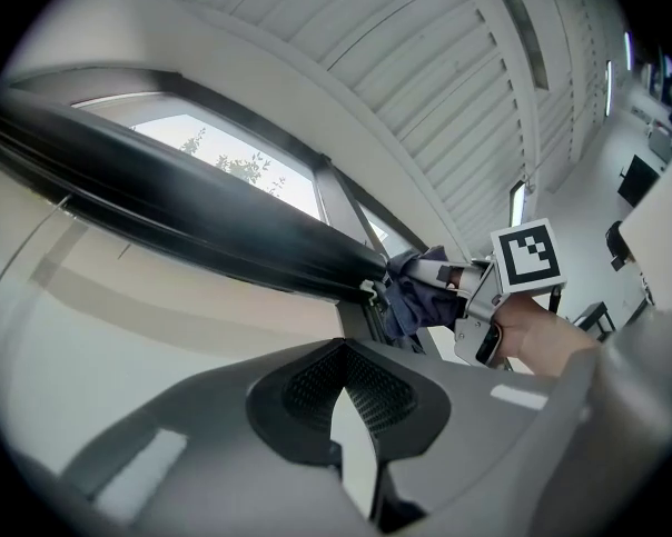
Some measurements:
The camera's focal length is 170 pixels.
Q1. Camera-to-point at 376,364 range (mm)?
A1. 77 millimeters.

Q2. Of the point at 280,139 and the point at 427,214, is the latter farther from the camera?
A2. Yes.

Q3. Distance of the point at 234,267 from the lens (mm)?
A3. 135 millimeters.

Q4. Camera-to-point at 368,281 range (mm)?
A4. 249 millimeters.

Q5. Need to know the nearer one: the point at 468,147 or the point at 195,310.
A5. The point at 195,310.

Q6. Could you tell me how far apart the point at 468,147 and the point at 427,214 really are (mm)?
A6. 805 millimeters.

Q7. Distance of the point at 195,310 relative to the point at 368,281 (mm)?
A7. 224 millimeters.

